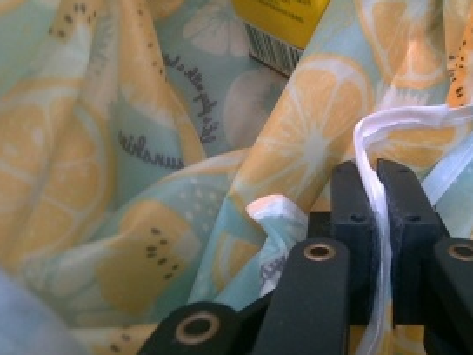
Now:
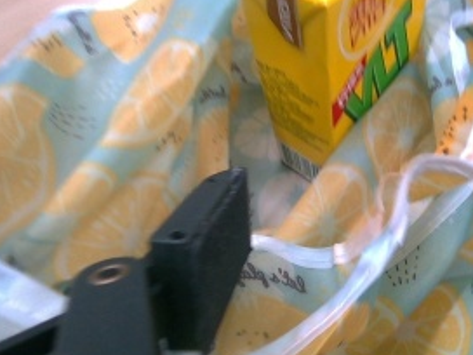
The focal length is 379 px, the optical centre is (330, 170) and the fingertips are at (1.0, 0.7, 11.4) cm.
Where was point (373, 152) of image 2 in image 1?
[372, 32]
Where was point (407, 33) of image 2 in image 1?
out of view
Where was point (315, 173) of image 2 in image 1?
[295, 64]
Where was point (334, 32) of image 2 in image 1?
out of view
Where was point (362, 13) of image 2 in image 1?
out of view
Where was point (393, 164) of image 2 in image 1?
[401, 49]
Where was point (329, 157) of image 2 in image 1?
[310, 41]
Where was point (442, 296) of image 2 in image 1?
out of view
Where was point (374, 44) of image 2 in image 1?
out of view
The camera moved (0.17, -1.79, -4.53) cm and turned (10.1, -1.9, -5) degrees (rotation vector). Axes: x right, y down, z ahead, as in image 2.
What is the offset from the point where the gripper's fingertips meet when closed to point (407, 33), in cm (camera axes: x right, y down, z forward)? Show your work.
Match in image 1: out of view, so can't triangulate
Estimated depth ~ 16.7 cm
Right of the camera = (x - centre x) * depth / focal length = (407 - 330) * 16.7 / 379 = 3.4 cm
Down from the camera = (y - centre y) * depth / focal length = (33 - 170) * 16.7 / 379 = -6.0 cm
Offset = (right, down, depth) - fingertips = (3.4, -6.0, 16.7) - (1.0, 0.7, 11.4) = (2.4, -6.7, 5.3) cm
Between the fingers? no
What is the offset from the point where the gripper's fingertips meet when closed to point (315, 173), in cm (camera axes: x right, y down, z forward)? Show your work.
Match in image 1: (295, 64)
Lens distortion: small
With the camera's turn undone = (295, 64) rotated by (-10.1, 1.9, 5) degrees = (315, 131)
Disparity in y = 131 - 173 = -42 px
Pixels from centre = 131 - 170 = -39 px
Depth = (focal length * move down - pixels from centre * move ahead) / disparity = (379 * (-1.79) - (-39) * (-4.53)) / (-42) = (-678.41 - 176.67) / (-42) = -855.08 / (-42) = 20.4 cm
Right of the camera = (x - centre x) * depth / focal length = (315 - 330) * 20.4 / 379 = -0.8 cm
Down from the camera = (y - centre y) * depth / focal length = (173 - 170) * 20.4 / 379 = 0.2 cm
Offset = (right, down, depth) - fingertips = (-0.8, 0.2, 20.4) - (1.0, 0.7, 11.4) = (-1.8, -0.5, 9.0) cm
Between the fingers? no
